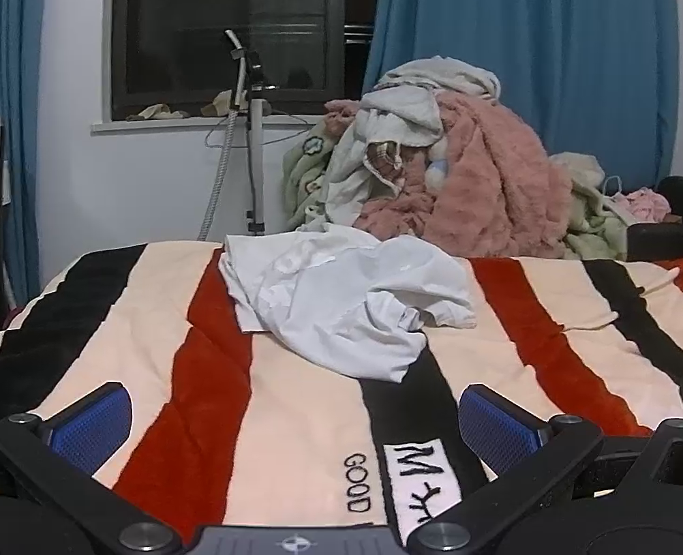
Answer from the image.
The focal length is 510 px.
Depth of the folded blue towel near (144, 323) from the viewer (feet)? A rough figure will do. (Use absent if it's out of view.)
absent

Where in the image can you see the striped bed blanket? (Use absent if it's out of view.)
(312, 446)

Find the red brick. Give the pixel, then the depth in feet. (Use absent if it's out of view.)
absent

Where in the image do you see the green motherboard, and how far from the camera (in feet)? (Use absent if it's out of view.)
absent

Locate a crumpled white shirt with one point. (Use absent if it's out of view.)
(346, 299)

